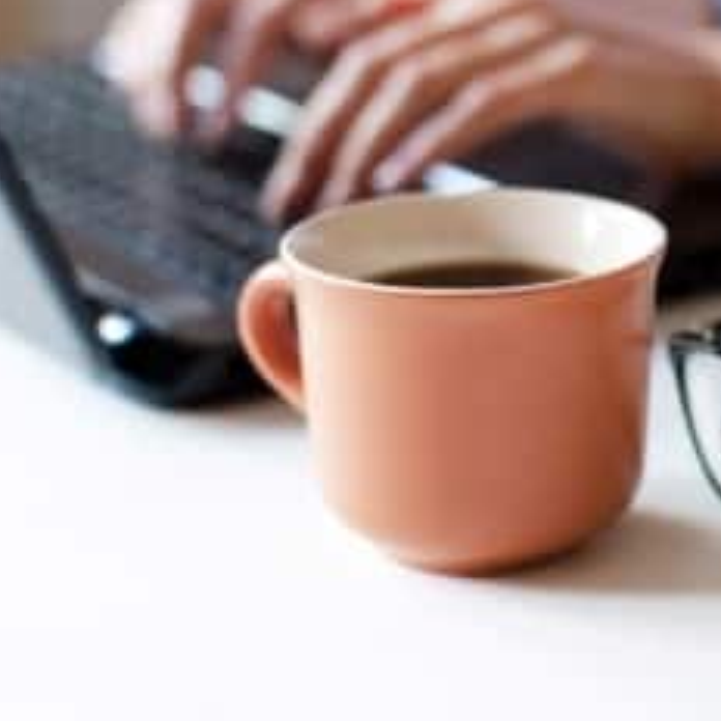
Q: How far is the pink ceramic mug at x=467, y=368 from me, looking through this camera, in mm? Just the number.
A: 870
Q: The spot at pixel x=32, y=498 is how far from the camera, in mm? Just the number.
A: 944
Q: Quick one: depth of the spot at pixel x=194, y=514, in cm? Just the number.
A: 93.5
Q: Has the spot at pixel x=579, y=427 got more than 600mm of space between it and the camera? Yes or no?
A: yes
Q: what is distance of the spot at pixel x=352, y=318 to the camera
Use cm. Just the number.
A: 87.6
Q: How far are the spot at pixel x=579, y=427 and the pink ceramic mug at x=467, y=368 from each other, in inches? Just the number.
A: 1.3
